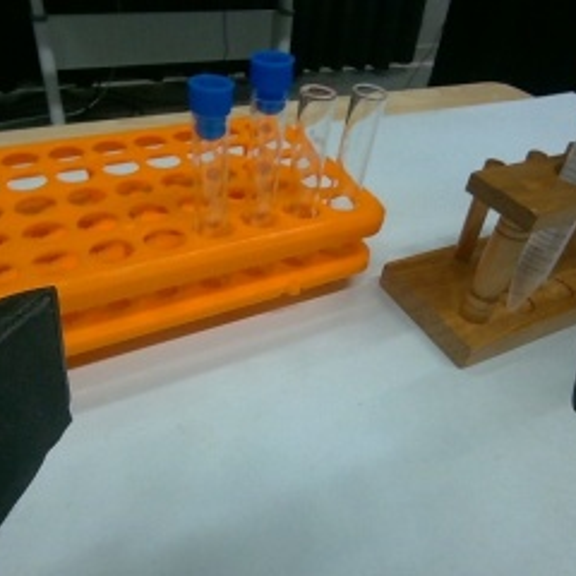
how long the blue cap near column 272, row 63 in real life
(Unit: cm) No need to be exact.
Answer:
2 cm
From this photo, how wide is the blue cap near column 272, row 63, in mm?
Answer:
14 mm
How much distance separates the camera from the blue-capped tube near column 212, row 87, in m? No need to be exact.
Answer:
0.19 m
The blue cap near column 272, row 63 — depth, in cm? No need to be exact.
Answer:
19 cm
